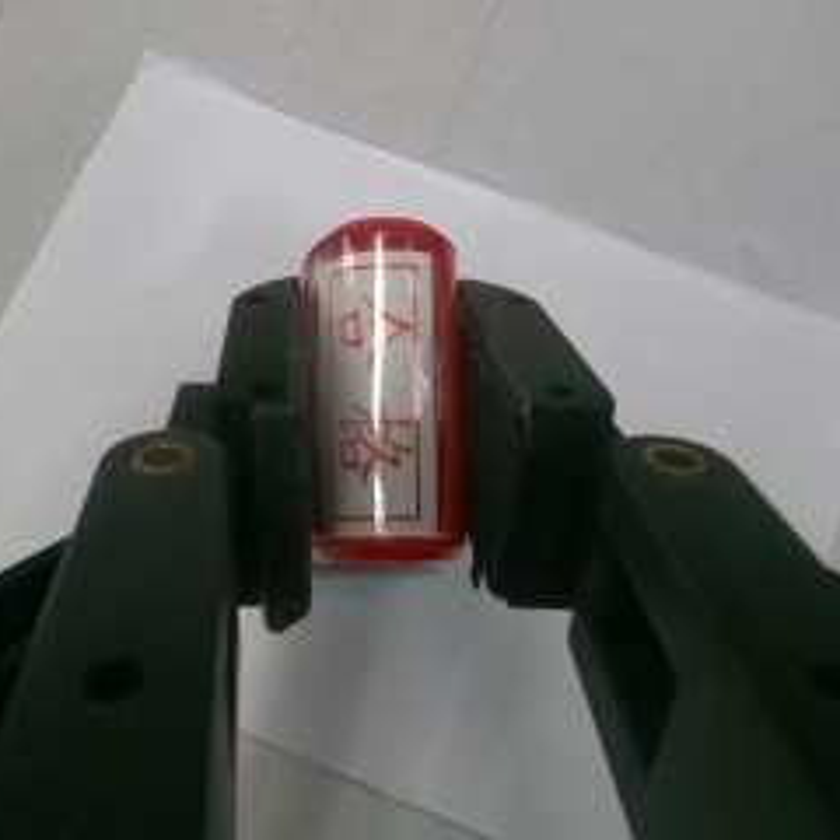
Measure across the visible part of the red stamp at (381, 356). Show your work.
Physical size ≈ 4.7 cm
Endpoints: (377, 218), (389, 561)
Apparent size = √((389 − 377)² + (561 − 218)²) = 343 px
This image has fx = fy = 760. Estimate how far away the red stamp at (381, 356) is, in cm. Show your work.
Distance from the camera = focal length × physical size / apparent size = 760 × 4.7 / 343 = 10.4 cm
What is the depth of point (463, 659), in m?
0.128
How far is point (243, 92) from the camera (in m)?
0.148
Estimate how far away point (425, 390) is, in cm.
10.2
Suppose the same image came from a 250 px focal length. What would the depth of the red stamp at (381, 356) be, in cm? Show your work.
Distance from the camera = focal length × physical size / apparent size = 250 × 4.7 / 343 = 3.4 cm
